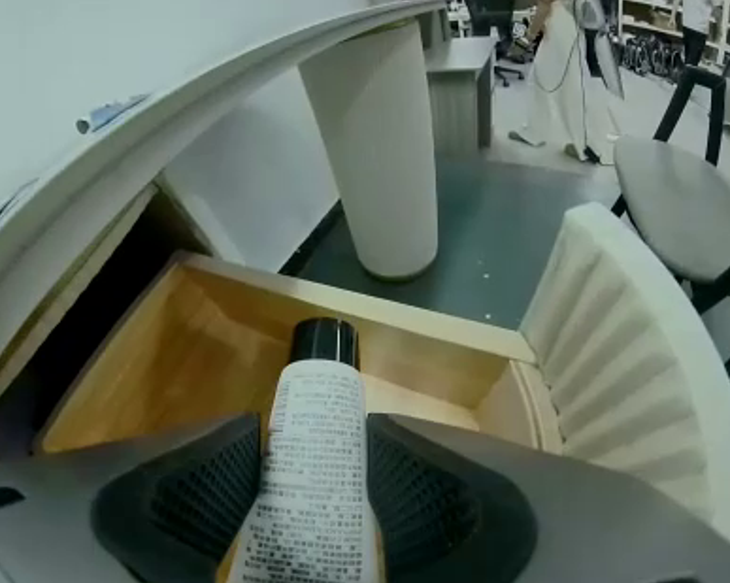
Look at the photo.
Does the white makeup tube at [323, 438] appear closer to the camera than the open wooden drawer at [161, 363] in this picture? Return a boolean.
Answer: true
